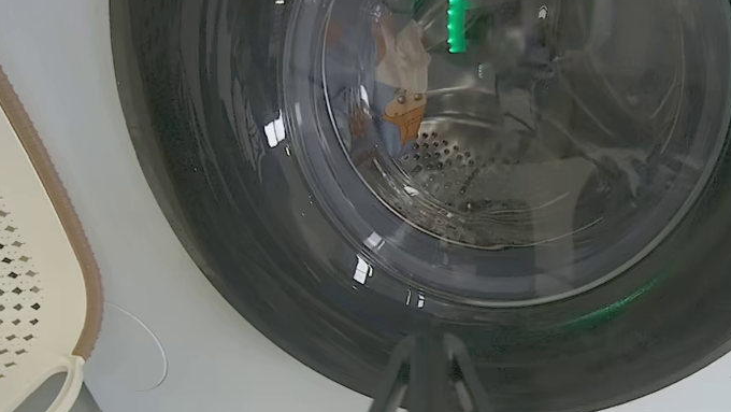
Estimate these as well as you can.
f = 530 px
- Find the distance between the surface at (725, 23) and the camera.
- 28.3 cm.
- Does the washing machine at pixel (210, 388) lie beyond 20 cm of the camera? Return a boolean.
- True
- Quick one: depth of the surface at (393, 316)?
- 38.9 cm.
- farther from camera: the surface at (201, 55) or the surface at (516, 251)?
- The surface at (516, 251).
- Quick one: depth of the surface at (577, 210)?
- 37.5 cm.
